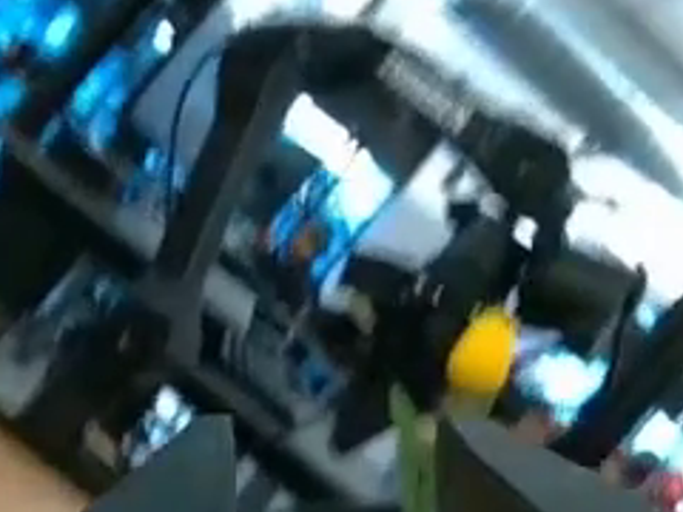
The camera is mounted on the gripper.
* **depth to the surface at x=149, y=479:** 0.08 m
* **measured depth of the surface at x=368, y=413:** 0.64 m
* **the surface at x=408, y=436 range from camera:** 0.56 m
